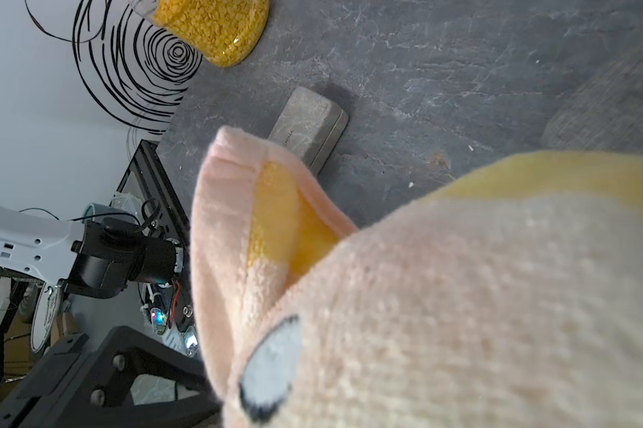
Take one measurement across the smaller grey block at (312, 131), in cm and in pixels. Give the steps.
Actual span ~ 7.1 cm
Edges: (281, 113), (335, 144)
Span in pixels = sqrt((335 - 281)**2 + (144 - 113)**2) = 62 px
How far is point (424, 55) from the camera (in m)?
0.33
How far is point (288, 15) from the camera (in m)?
0.49
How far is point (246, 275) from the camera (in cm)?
8.5
